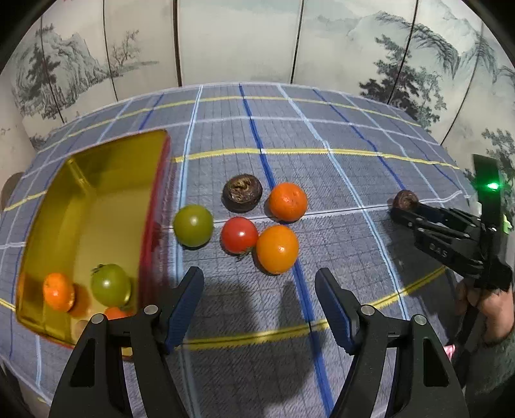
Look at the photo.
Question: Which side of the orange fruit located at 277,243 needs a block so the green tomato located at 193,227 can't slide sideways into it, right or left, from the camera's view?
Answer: left

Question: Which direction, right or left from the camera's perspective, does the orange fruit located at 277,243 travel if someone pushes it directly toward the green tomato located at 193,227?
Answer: left

